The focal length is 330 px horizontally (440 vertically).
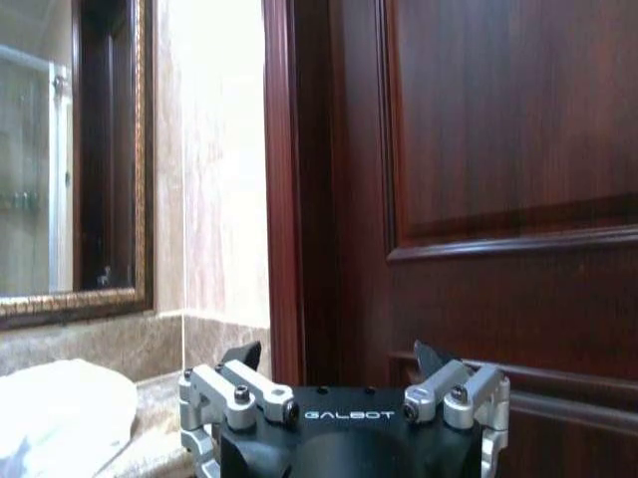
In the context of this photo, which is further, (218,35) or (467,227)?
(218,35)

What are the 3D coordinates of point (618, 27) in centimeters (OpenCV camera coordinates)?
(35.6, -19.5, 40.1)

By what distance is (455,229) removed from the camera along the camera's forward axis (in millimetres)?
521

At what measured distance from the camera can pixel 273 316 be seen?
61.8 cm

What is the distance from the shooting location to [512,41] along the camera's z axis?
1.557ft

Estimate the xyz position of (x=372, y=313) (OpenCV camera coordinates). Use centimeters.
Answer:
(8.9, 9.9, 61.1)

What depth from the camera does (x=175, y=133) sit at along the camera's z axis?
909mm

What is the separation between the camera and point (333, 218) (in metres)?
0.674

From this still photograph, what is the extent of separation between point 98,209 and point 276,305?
1.435m

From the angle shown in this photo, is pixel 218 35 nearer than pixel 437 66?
No

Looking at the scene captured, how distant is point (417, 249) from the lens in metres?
0.560

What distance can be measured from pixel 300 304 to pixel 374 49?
39.0cm

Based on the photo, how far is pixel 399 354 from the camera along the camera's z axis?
0.573 m

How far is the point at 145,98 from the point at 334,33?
494 mm

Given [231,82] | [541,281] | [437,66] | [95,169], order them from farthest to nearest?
[95,169]
[231,82]
[437,66]
[541,281]

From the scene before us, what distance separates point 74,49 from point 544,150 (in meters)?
2.012

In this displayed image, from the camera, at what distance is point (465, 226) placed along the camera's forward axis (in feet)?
1.675

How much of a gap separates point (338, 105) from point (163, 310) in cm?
58.7

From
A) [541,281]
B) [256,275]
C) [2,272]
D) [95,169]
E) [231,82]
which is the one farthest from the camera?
[2,272]

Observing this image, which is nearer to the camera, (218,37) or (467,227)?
(467,227)

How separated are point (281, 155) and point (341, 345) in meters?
0.303

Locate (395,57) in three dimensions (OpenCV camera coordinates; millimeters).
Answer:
(129, -254, 599)

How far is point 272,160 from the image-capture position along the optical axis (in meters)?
0.631
